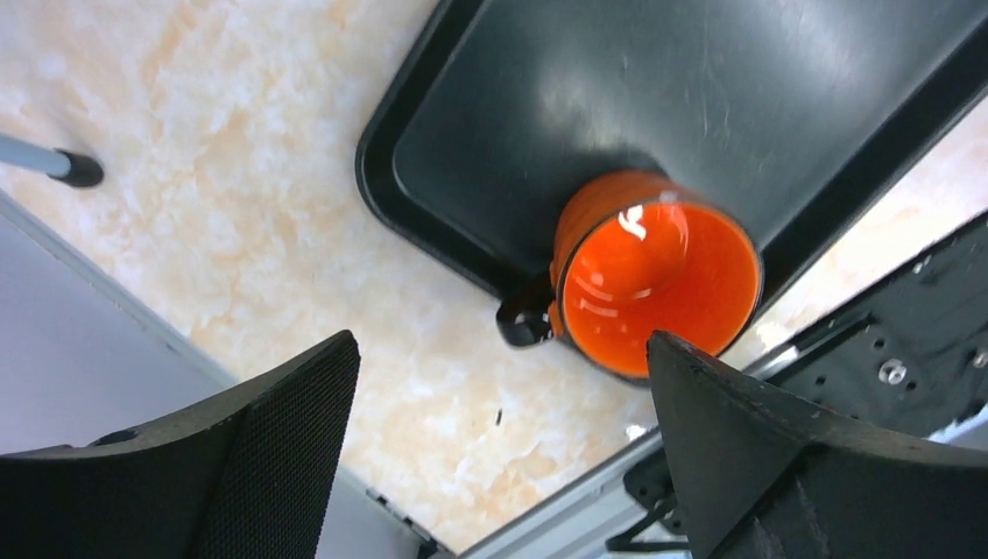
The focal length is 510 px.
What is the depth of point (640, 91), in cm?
26.9
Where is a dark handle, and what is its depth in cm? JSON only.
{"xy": [523, 313], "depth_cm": 24.7}
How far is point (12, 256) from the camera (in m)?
0.317
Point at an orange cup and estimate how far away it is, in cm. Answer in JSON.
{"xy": [653, 270], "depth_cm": 29.6}
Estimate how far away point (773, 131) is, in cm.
27.3
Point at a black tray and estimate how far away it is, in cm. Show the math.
Pixel: (783, 101)
Opposite edges: (357, 153), (922, 153)
Size in the image = 922 − 357 = 565 px
Real size ≈ 28.9 cm
Depth = focal length × real size ÷ size in the image = 510 × 28.9 ÷ 565 = 26.1 cm
